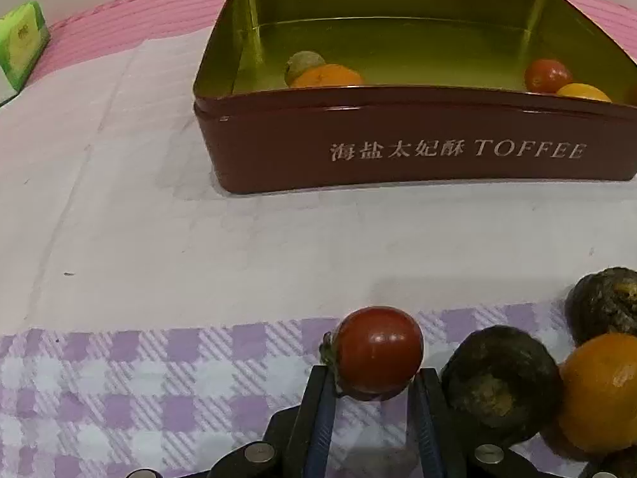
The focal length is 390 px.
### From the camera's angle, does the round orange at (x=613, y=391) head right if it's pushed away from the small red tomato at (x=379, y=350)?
yes

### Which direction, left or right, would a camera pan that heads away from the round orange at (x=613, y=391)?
left

